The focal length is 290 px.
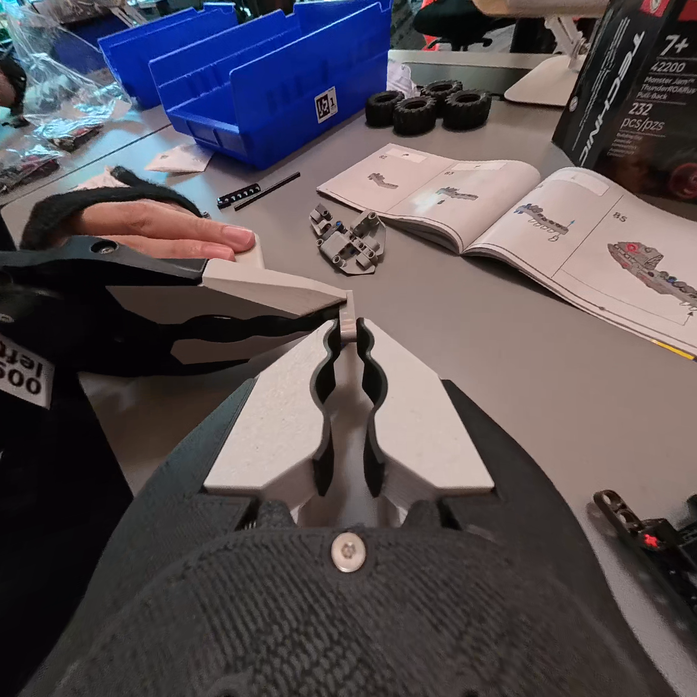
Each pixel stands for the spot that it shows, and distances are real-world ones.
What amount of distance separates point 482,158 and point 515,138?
5.5 centimetres

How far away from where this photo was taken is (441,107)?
1.276 ft

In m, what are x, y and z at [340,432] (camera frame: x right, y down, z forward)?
(-0.005, 0.051, 0.180)

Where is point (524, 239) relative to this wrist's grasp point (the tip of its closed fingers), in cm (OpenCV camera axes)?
(13.4, -6.8, 6.9)

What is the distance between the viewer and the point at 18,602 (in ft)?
0.401

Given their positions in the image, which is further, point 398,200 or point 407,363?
point 398,200

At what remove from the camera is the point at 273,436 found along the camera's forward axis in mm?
75

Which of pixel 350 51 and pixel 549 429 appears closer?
pixel 549 429

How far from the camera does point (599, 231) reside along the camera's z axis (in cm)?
22.5

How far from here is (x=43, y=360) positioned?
15.4 centimetres

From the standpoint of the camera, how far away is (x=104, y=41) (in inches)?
26.52

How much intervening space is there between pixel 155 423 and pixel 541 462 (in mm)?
241

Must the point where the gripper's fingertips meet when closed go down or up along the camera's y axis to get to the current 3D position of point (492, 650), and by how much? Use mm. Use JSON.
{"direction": "down", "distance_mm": 56}

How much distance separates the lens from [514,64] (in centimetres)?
46.2

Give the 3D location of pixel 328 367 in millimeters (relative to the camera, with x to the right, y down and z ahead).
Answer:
(-7, 7, 104)

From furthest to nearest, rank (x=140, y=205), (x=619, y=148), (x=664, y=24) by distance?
(x=619, y=148) → (x=664, y=24) → (x=140, y=205)

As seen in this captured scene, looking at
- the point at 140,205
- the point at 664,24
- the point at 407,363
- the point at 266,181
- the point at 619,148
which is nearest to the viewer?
the point at 407,363

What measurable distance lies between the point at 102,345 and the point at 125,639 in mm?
151

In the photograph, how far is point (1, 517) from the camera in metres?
0.111

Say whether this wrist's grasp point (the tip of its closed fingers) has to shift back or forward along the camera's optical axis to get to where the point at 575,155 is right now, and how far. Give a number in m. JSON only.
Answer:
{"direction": "forward", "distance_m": 0.133}

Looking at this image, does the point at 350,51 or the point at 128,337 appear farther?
the point at 350,51

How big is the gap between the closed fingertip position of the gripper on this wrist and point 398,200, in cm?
21.0

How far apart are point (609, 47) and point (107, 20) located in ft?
4.997

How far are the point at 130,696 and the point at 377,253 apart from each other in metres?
0.256

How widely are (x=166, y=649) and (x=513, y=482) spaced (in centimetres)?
6.7

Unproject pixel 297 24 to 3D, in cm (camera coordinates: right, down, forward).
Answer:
(-8.8, -55.5, 50.1)

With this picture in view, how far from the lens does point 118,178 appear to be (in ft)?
0.644
